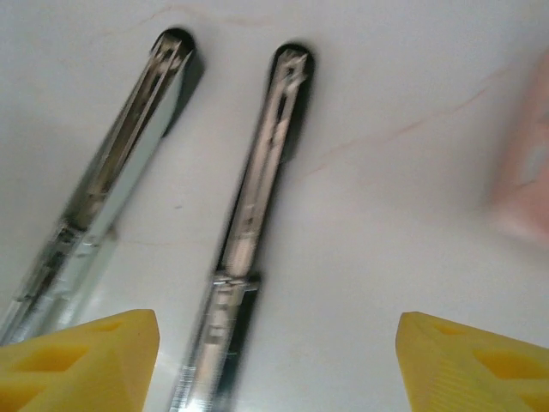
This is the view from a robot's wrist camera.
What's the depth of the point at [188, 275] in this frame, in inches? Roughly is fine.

About 9 in.

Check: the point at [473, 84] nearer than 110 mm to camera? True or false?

False.

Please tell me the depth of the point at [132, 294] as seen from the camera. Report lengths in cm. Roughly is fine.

About 22 cm.

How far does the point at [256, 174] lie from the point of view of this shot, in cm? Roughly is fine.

About 19 cm.

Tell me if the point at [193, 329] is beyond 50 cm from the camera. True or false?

False.

